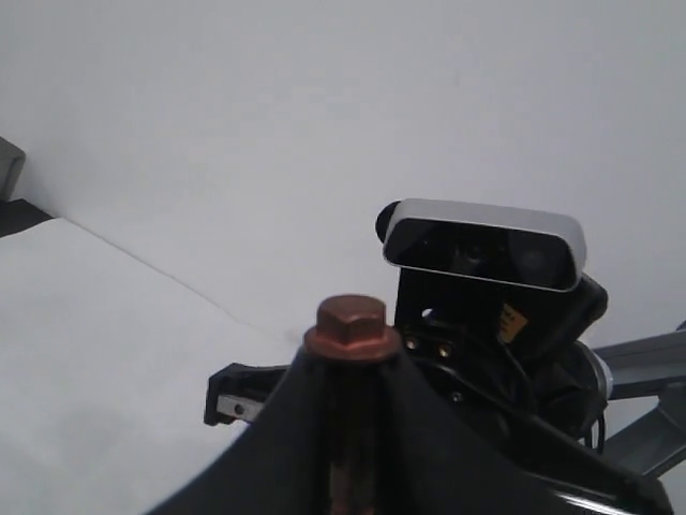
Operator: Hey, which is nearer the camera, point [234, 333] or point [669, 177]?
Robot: point [669, 177]
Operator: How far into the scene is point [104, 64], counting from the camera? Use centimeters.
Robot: 75.7
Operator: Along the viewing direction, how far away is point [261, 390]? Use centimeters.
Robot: 24.0
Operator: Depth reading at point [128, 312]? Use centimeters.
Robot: 72.4
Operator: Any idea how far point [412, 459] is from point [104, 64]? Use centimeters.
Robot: 81.4
